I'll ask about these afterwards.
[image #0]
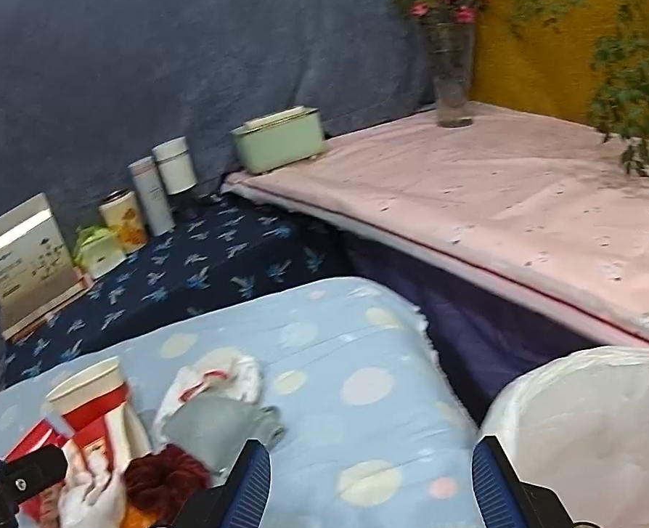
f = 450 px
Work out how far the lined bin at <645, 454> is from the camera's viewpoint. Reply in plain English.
I'd say 334 mm.

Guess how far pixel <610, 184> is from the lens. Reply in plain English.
607 mm or so.

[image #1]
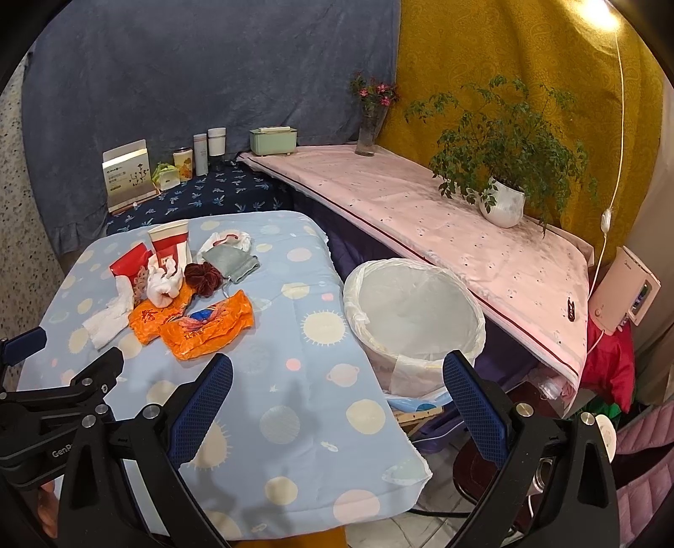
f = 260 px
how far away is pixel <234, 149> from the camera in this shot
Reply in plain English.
It's 1034 mm away.

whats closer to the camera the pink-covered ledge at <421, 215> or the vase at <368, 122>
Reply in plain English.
The pink-covered ledge is closer to the camera.

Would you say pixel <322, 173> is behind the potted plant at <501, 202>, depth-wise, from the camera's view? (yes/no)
Yes

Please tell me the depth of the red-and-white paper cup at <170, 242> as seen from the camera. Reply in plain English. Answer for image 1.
Its depth is about 420 mm.

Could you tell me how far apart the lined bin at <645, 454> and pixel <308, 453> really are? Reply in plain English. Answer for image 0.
About 334 mm apart.

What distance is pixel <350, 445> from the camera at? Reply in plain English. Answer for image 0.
Its depth is about 339 mm.

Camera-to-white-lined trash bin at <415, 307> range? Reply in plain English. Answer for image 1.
558 mm.

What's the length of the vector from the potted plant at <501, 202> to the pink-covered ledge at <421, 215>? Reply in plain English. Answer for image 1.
My estimate is 278 mm.

